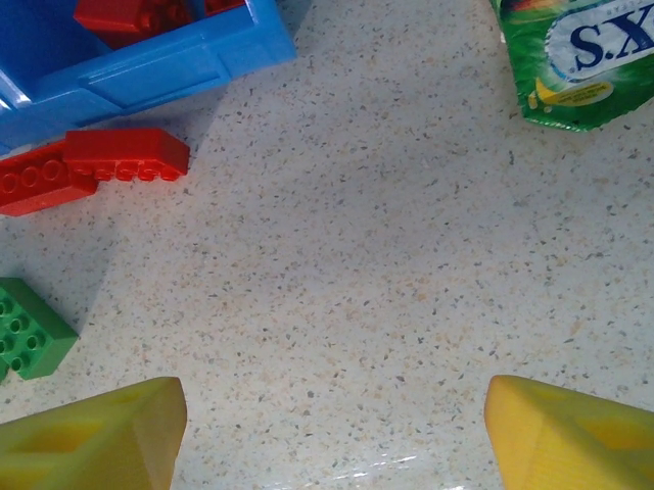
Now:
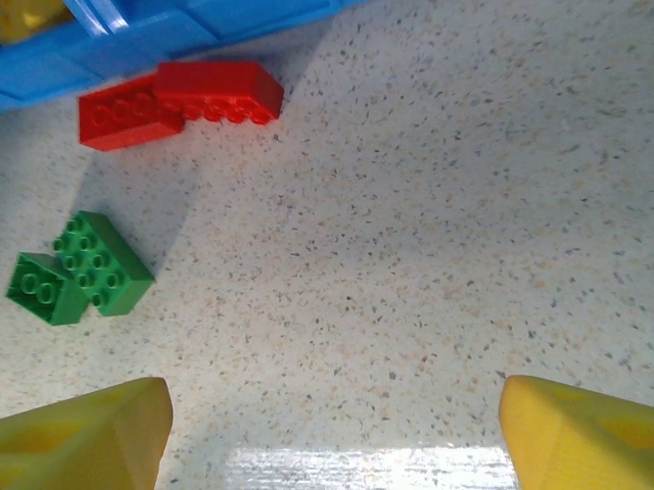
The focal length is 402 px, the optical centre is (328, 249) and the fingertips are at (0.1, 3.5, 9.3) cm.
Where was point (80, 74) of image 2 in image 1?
out of view
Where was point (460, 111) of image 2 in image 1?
[342, 158]
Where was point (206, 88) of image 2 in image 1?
[114, 153]
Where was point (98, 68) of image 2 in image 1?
[5, 139]
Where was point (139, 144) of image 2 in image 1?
[53, 207]
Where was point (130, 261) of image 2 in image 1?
[51, 321]
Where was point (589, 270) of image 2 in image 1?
[457, 280]
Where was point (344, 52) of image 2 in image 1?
[240, 113]
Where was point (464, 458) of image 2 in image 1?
[379, 458]
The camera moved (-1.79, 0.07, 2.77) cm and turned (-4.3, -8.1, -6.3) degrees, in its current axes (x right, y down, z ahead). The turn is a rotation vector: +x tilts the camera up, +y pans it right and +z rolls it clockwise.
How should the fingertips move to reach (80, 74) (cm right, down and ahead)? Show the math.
Match in image 1: out of view, so can't triangulate
Depth by eye ≈ 23.0 cm
Right of the camera ≈ -14.4 cm
Down from the camera ≈ -10.2 cm
Offset = (right, down, depth) − fingertips = (-14.4, -10.2, 23.0) − (0.1, 3.5, 9.3) = (-14.5, -13.7, 13.7) cm
If I closed now, would that point be between the fingertips? no
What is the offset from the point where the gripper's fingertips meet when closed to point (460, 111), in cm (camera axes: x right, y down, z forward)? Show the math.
Match in image 1: (342, 158)
Lens distortion: small
With the camera's turn undone = (342, 158) rotated by (4.3, 8.1, 6.3) degrees = (412, 129)
Shift in x = 412 − 460 = -48 px
Pixels from centre = 412 − 328 = 84 px
Depth = (focal length × move right − pixels from centre × move ahead) / shift = (402 × (-1.79) − 84 × 2.77) / (-48) = (-719.58 − 232.68) / (-48) = -952.26 / (-48) = 19.8 cm
Right of the camera = (x − centre x) × depth / focal length = (460 − 328) × 19.8 / 402 = 6.5 cm
Down from the camera = (y − centre y) × depth / focal length = (111 − 249) × 19.8 / 402 = -6.8 cm
Offset = (right, down, depth) − fingertips = (6.5, -6.8, 19.8) − (0.1, 3.5, 9.3) = (6.4, -10.3, 10.5) cm
If I closed now, would that point be between the fingertips? no
